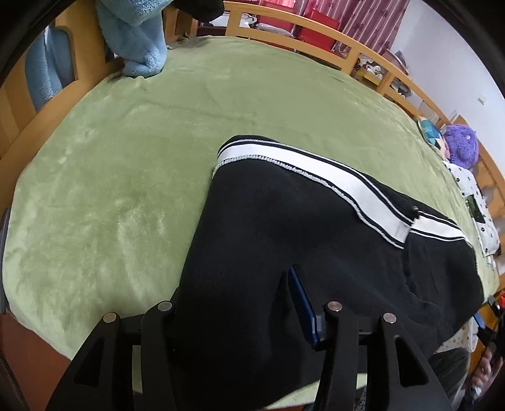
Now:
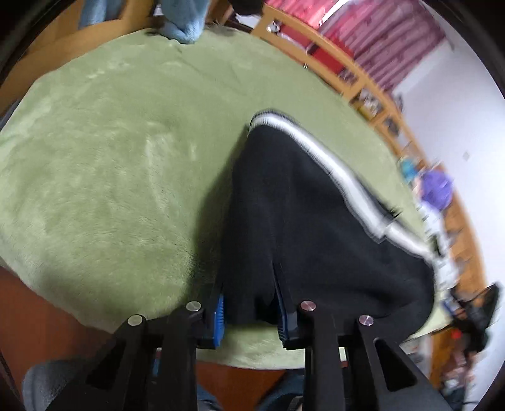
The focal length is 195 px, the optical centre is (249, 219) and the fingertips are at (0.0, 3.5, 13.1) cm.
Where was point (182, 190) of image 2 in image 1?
[154, 273]
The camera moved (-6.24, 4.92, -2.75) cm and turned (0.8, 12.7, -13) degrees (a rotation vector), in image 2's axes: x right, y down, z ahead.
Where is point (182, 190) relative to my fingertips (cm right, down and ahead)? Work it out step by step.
Same point in image 1: (154, 273)
Lens distortion: too large to triangulate
Depth by eye ≈ 15.1 cm
Right of the camera ≈ -5.5 cm
Down from the camera ≈ -2.4 cm
Offset = (right, down, depth) − fingertips = (-5.5, -2.4, 15.1) − (0.0, 3.5, 13.1) = (-5.5, -5.9, 2.0) cm
Between the fingers? no
